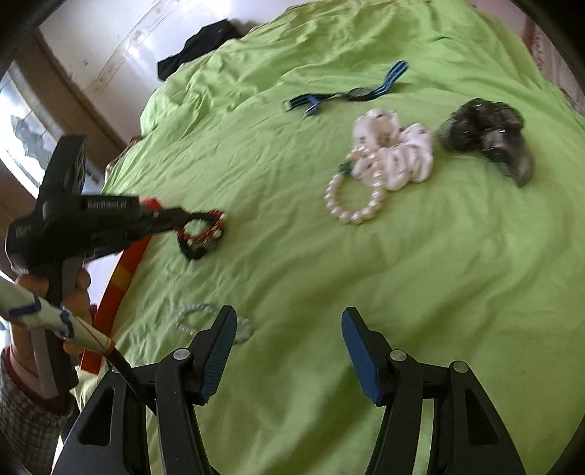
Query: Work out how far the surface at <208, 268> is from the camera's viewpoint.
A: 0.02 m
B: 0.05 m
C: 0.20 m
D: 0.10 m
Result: C
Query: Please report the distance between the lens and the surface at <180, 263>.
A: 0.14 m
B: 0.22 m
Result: B
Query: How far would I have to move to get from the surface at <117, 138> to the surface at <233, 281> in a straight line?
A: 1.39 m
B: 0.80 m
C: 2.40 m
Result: A
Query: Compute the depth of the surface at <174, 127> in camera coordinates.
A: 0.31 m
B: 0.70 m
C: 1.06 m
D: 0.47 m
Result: D
